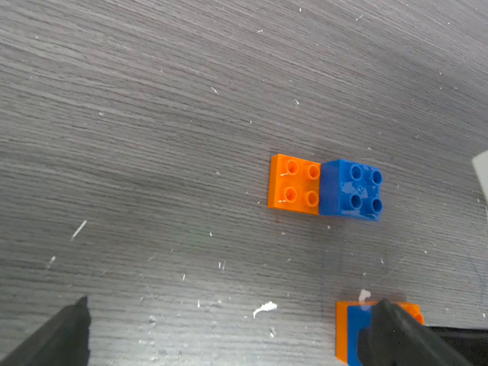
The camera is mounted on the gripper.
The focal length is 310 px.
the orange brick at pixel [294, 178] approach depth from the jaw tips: 105mm.
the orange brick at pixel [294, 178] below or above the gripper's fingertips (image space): Above.
